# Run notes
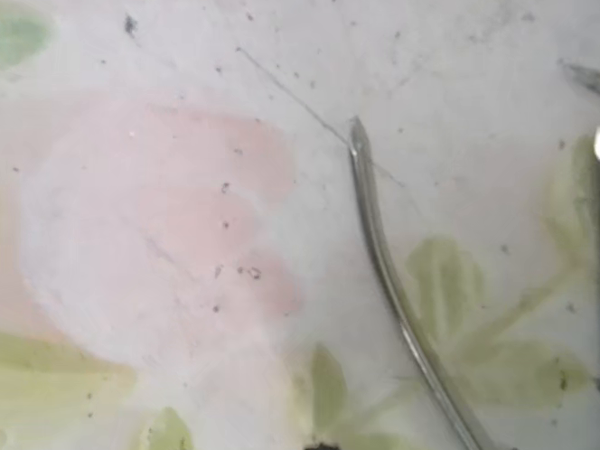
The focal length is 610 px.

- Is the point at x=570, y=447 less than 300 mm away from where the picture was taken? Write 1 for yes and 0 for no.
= 1
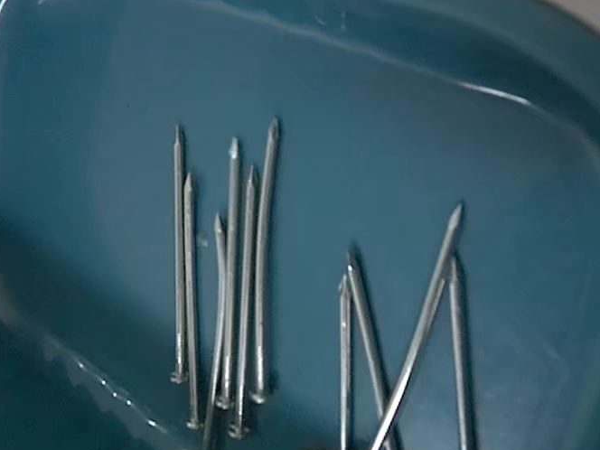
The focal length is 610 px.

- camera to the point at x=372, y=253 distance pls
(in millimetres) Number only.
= 159
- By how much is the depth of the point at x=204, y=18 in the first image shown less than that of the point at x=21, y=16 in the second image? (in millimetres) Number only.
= 91
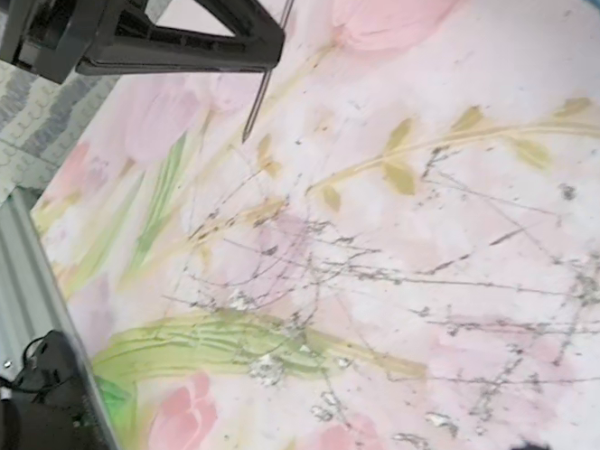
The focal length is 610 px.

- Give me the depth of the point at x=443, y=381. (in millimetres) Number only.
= 343
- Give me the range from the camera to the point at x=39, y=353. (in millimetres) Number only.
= 536
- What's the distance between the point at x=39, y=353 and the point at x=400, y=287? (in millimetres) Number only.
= 340
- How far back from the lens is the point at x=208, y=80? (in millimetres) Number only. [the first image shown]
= 117
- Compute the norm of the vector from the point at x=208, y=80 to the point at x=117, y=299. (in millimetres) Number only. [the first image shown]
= 50
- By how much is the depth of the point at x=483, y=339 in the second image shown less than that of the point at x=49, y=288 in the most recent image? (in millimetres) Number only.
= 425
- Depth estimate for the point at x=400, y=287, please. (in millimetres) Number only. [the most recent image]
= 371
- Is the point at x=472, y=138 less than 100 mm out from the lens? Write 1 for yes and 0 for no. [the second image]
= 0
